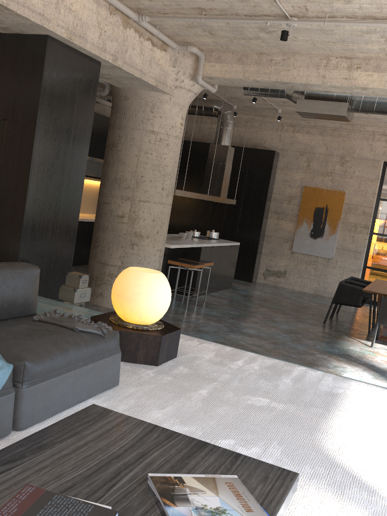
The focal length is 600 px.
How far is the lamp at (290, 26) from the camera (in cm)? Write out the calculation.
Endpoints: (293, 18), (283, 41)
True size ≈ 25.2 cm
Size in the image = sqrt((293 - 283)^2 + (41 - 18)^2) = 25 px
Depth = focal length * true size / size in the image = 600 * 25.2 / 25 = 604.8 cm
